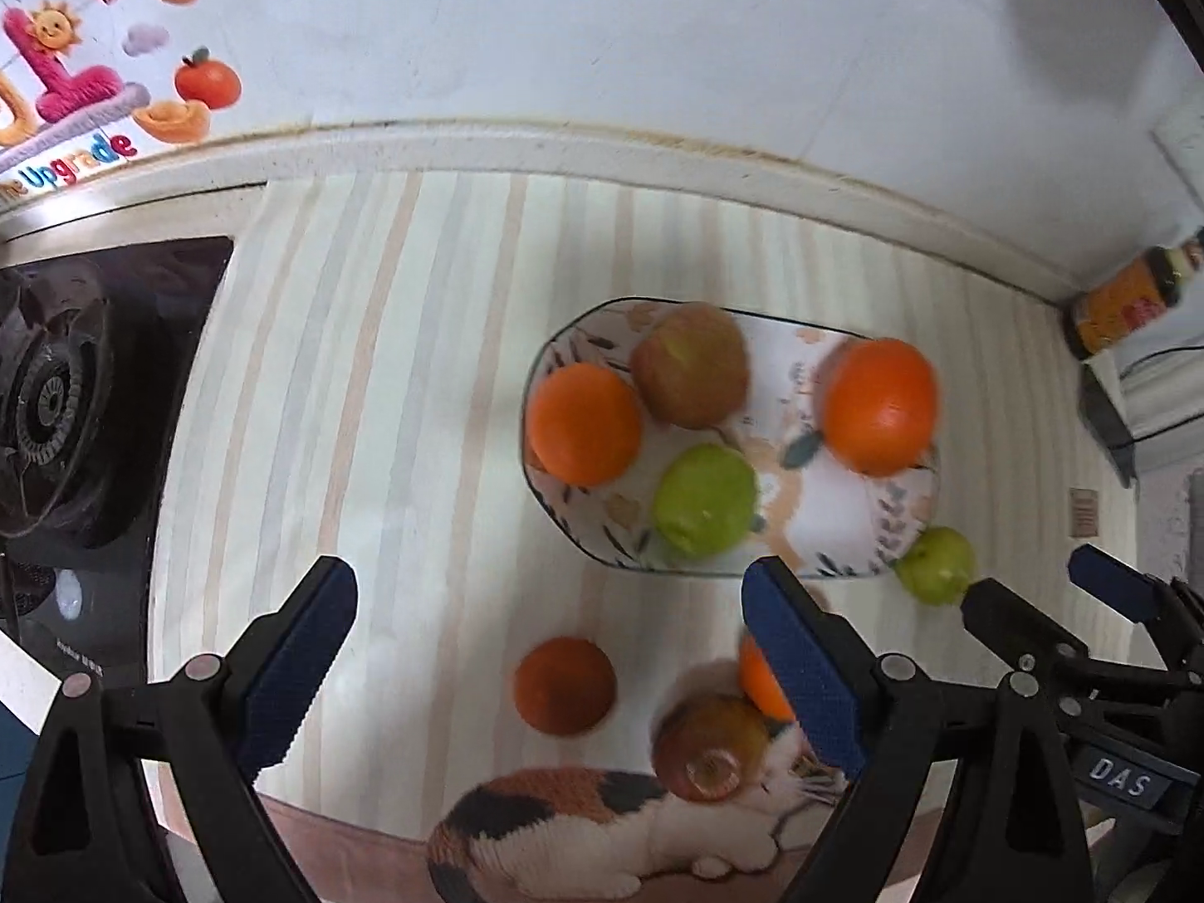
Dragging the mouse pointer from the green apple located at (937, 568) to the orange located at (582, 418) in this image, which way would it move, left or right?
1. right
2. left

2

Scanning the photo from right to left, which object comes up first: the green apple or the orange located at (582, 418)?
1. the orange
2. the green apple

2

